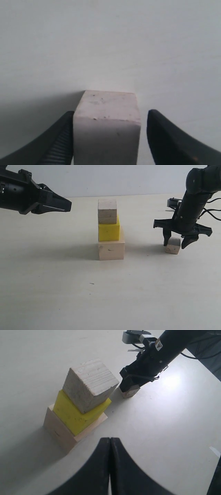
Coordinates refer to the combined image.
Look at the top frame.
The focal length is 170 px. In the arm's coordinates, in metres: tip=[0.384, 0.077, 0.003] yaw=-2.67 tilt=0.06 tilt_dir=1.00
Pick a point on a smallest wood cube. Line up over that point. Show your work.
Smallest wood cube: pixel (107, 124)
Going straight down, the gripper lands at: (112, 123)
Error right in the image ≈ -0.003 m
Error up in the image ≈ 0.013 m
Image right, in the arm's axes = (cos(yaw), sin(yaw)) = (cos(-2.67), sin(-2.67)) = (-0.891, -0.454)
Image up, in the arm's axes = (-sin(yaw), cos(yaw)) = (0.454, -0.891)
Move = error right × image right + error up × image up = -0.003 × (-0.891, -0.454) + 0.013 × (0.454, -0.891) = (0.009, -0.010) m
Target = tip + move = (0.384, 0.077) + (0.009, -0.010) = (0.393, 0.067) m
Length of the move = √(0.009² + (-0.010)²) = 0.013 m
Lined up before the move (within 0.02 m)? 0.013 < 0.02, so yes
